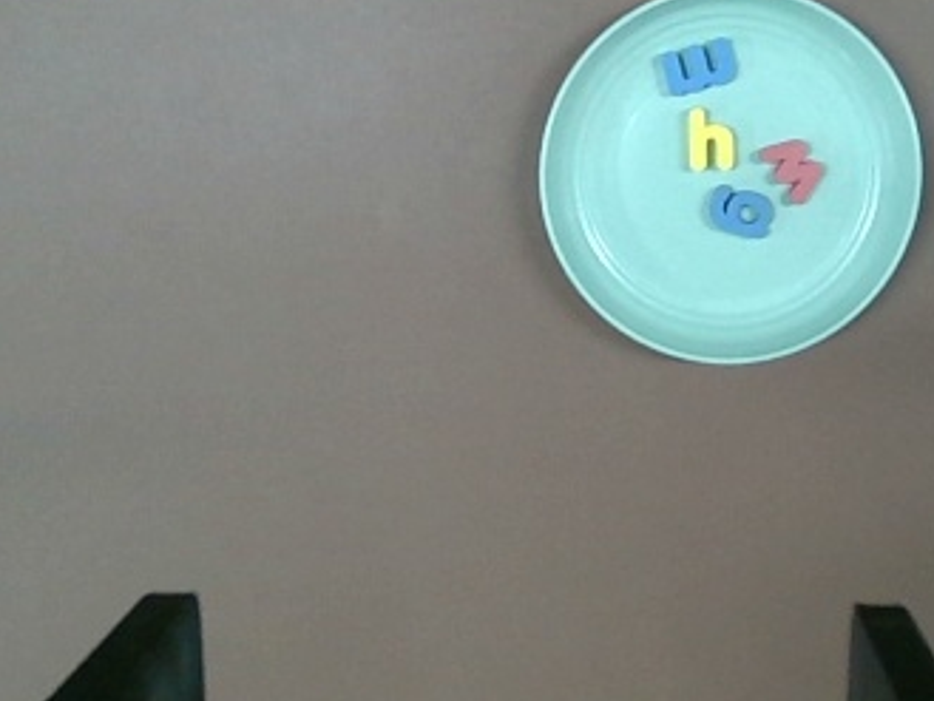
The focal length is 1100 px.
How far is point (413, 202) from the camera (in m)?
0.611
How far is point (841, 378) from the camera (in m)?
0.614
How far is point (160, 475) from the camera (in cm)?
64.0
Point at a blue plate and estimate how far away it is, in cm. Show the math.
Pixel: (731, 166)
Endpoints: (540, 173), (921, 173)
Size in the image = 921 - 540 = 381 px
Actual size ~ 19.9 cm
Depth = focal length * actual size / size in the image = 1100 * 19.9 / 381 = 57.5 cm
